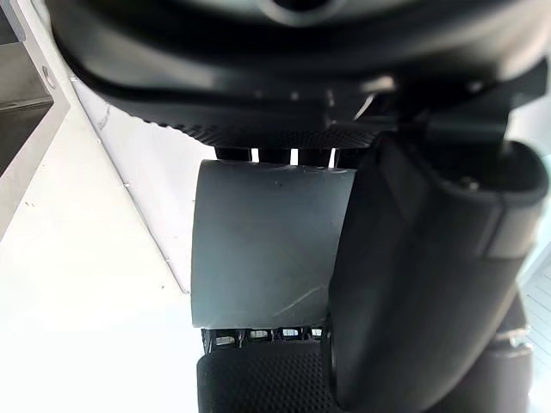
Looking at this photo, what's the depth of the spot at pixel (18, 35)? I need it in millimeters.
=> Around 299 mm.
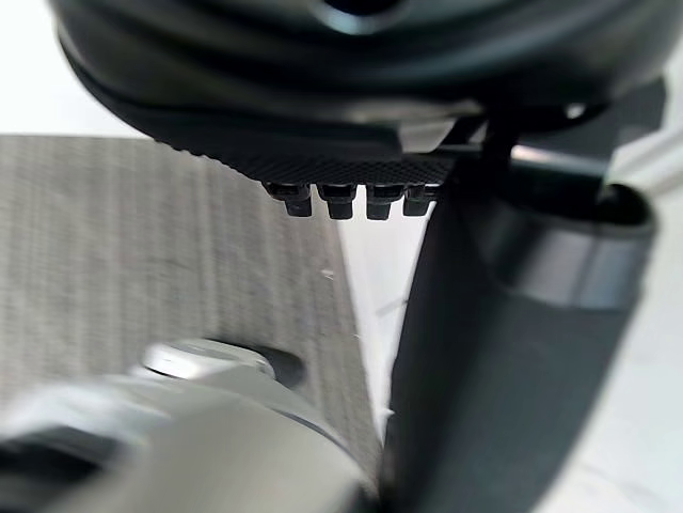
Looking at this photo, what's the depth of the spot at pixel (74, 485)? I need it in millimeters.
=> Around 81 mm.
